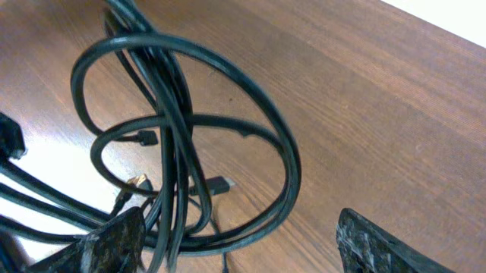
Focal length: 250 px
**Can you tell me the distance from the gripper's fingers to the small plug at <220, 184>? Roughly is fine.**
Estimated at 29 cm.

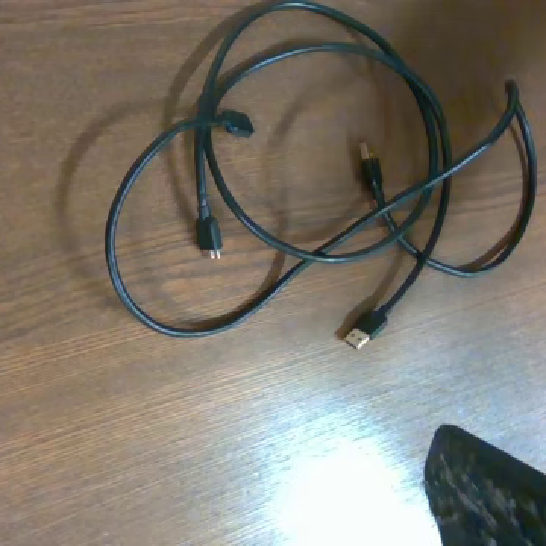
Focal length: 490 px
**Can you tell me the distance from the gripper's fingers to the small plug at <208, 229>? Roughly is fine.**
Estimated at 22 cm.

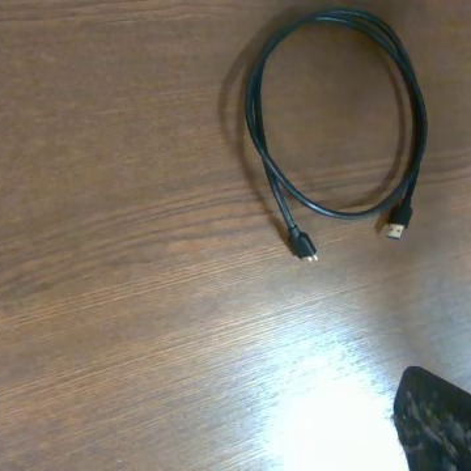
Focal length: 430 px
**Can you tell me the distance from the gripper's fingers to the small plug at <302, 247>? Roughly is fine.**
Estimated at 25 cm.

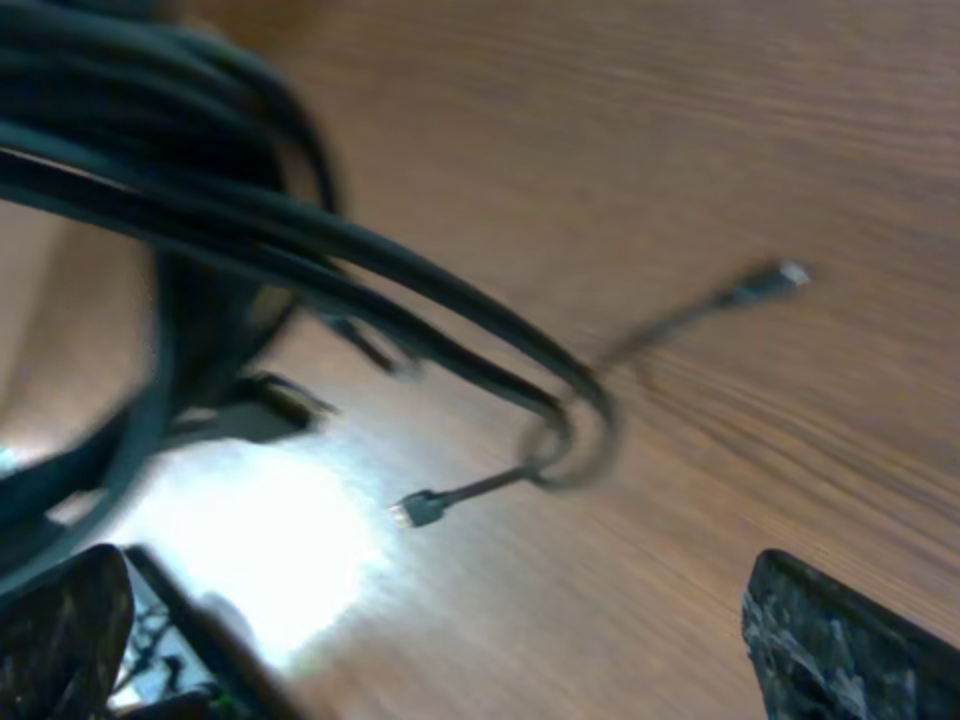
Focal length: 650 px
**Can you tell me the distance from the gripper's fingers to the small plug at <425, 507>? Roughly is fine.**
Estimated at 35 cm.

